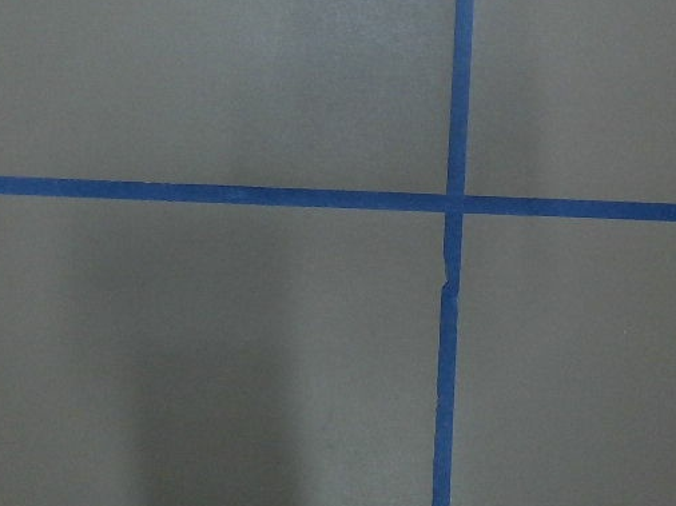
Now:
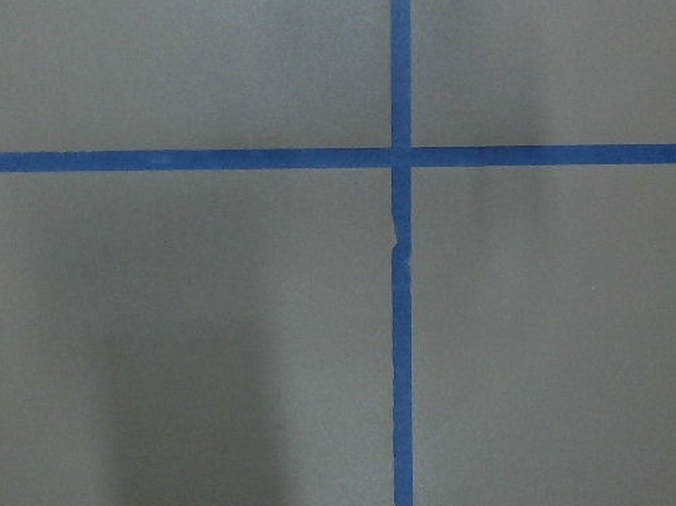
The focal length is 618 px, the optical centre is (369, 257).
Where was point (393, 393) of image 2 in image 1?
[436, 420]
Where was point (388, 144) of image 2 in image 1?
[443, 191]
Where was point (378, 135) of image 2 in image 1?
[435, 182]
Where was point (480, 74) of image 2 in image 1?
[530, 133]
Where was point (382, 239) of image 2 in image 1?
[433, 277]
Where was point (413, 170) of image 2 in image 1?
[465, 216]
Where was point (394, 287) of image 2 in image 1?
[442, 322]
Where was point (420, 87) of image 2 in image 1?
[475, 142]
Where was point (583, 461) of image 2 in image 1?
[609, 494]
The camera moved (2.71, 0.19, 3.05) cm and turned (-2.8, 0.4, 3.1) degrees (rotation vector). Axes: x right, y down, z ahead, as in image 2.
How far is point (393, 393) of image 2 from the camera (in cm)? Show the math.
In image 1: (436, 420)
Lens distortion: small
With the camera's turn undone = (436, 420) rotated by (2.8, -0.4, -3.1) degrees = (439, 384)
Parallax in x = 439 - 393 = 46 px
Pixels from centre = 439 - 369 = 70 px
Depth = (focal length * move right - pixels from centre * move ahead) / parallax = (618 * 2.71 - 70 * 3.05) / 46 = (1674.78 - 213.5) / 46 = 1461.28 / 46 = 31.8 cm
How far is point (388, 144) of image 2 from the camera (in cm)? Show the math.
In image 1: (443, 191)
Lens distortion: small
With the camera's turn undone = (443, 191) rotated by (2.8, -0.4, -3.1) degrees = (435, 157)
Parallax in x = 435 - 388 = 47 px
Pixels from centre = 435 - 369 = 66 px
Depth = (focal length * move right - pixels from centre * move ahead) / parallax = (618 * 2.71 - 66 * 3.05) / 47 = (1674.78 - 201.3) / 47 = 1473.48 / 47 = 31.4 cm
